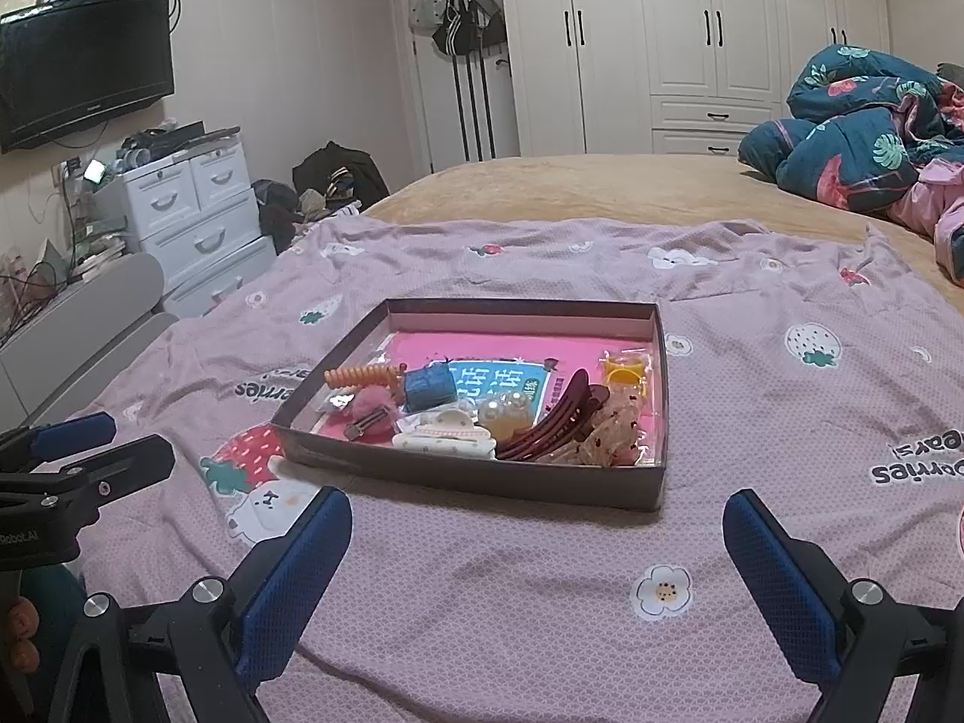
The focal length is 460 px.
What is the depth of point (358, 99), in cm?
247.9
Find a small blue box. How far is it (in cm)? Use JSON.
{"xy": [429, 389], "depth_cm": 38.1}
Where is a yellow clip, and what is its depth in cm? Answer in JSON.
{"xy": [626, 370], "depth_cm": 38.9}
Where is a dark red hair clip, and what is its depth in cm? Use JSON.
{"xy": [557, 417], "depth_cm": 32.8}
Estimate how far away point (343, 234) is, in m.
0.836
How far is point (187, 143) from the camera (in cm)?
106.3
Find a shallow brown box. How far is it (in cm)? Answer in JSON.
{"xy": [467, 474], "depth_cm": 29.7}
